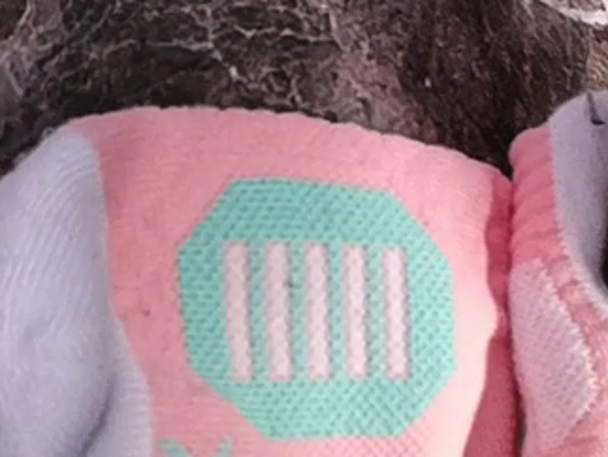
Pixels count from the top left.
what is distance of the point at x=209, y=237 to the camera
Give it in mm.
about 101 millimetres

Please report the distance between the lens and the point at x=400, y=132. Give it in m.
about 0.136 metres

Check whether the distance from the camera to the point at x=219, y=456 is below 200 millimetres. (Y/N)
Y

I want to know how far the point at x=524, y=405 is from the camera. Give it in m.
about 0.121 metres

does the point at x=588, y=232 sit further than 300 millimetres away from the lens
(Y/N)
N

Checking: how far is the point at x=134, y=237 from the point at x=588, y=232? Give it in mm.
about 86 millimetres

